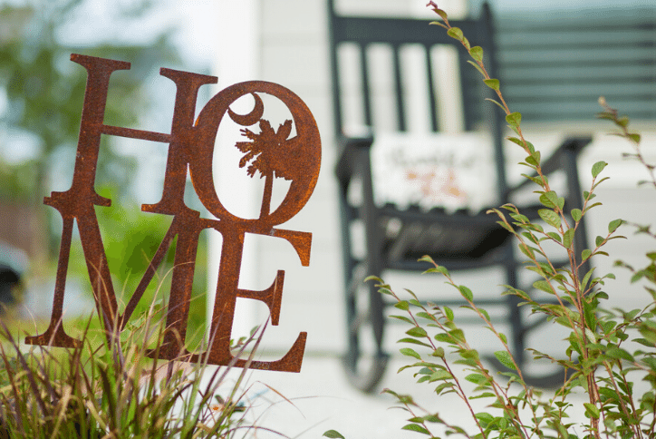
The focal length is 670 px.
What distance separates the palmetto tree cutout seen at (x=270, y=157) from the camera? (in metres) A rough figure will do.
1.2

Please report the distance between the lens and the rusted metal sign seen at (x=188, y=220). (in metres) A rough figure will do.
1.2

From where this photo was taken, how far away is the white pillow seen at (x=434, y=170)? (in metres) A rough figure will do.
2.6

